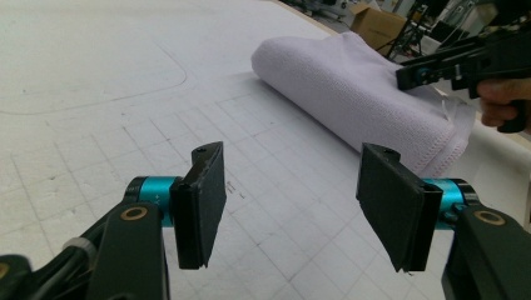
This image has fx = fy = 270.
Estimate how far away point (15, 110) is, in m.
0.170
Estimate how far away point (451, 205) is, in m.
0.074
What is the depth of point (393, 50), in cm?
259.9
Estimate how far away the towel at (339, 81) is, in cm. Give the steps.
Physical size ~ 18.4 cm
Opposite edges: (273, 39), (459, 157)
Apparent size = sqrt((459 - 273)**2 + (157 - 39)**2) = 220 px
Distance = focal length * physical size / apparent size = 270 * 18.4 / 220 = 22.6 cm
